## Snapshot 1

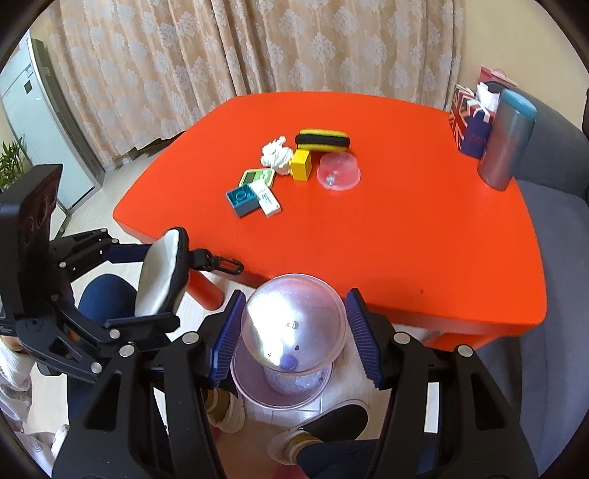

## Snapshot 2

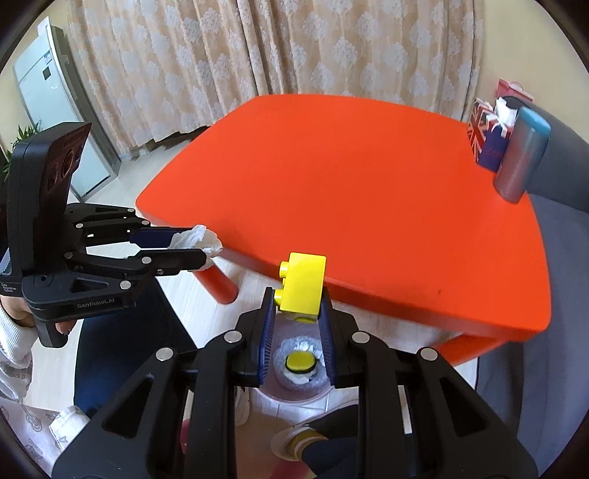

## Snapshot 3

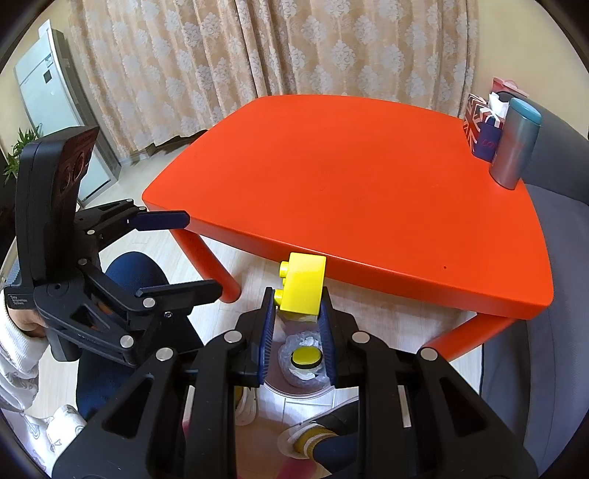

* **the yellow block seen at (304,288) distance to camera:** 11.2 cm
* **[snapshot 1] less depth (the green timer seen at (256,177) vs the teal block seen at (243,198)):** the teal block
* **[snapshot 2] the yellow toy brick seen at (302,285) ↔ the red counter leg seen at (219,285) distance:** 61.2 cm
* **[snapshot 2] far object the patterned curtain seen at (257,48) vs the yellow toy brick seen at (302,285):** the patterned curtain
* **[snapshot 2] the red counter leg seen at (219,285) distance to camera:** 66.4 cm
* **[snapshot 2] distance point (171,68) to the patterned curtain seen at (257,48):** 60.3 cm
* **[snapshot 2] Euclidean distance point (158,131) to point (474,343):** 201.7 cm
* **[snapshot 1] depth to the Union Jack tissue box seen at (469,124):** 26.2 cm
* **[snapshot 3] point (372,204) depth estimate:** 27.8 cm
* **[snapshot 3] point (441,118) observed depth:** 43.3 cm
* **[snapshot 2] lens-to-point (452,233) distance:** 23.7 cm
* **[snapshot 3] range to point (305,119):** 46.9 cm
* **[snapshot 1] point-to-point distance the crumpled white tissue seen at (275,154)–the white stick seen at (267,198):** 7.7 cm
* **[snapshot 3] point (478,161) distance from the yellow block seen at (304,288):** 44.5 cm
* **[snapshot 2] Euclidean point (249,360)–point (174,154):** 185.7 cm
